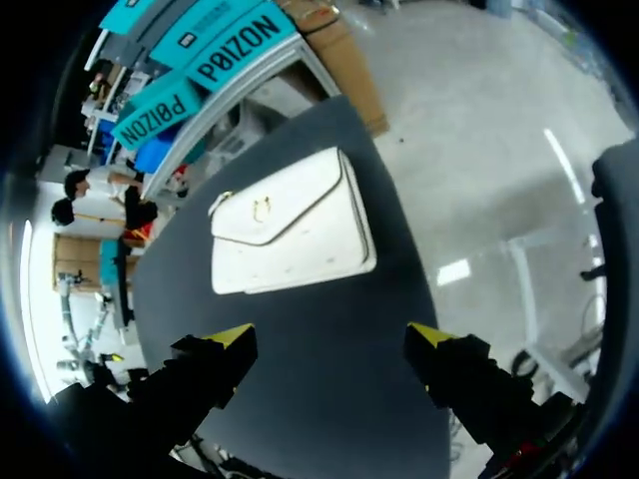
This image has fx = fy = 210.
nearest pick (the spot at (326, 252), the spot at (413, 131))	the spot at (326, 252)
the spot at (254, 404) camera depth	0.284m
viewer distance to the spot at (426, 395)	0.180m
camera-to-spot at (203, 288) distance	0.359m
